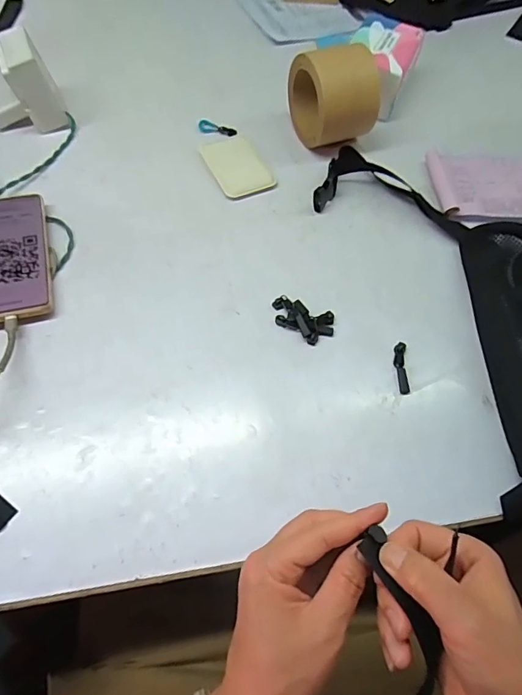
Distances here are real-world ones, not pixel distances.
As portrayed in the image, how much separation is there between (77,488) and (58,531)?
0.113 feet

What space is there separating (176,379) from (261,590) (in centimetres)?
21.4

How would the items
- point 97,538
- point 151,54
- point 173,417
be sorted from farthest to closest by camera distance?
point 151,54
point 173,417
point 97,538

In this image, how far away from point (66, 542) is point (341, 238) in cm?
40.8

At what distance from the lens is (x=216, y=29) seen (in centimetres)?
70.7

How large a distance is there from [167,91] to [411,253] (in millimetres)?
410

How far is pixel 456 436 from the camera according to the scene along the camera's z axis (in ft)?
1.339

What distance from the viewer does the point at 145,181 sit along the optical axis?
1.773ft

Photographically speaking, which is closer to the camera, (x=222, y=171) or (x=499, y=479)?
(x=499, y=479)

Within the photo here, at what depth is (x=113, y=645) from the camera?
41.9cm

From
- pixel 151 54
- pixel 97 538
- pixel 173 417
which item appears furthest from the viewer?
pixel 151 54

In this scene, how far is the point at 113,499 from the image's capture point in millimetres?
368

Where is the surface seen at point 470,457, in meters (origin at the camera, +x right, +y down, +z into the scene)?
(0.189, 0.099, 0.399)

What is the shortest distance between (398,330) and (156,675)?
39.4cm

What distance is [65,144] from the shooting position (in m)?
0.572

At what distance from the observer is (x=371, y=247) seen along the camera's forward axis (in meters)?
0.507

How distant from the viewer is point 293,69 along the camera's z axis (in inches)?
21.70

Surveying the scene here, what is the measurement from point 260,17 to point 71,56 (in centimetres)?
31.2

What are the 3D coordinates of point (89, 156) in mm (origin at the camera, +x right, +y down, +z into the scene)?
(-217, -242, 561)

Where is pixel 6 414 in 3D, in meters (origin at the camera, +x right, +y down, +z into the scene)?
(-0.230, 0.061, 0.402)

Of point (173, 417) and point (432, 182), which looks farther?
point (432, 182)

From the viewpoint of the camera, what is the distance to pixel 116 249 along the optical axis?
0.494 metres
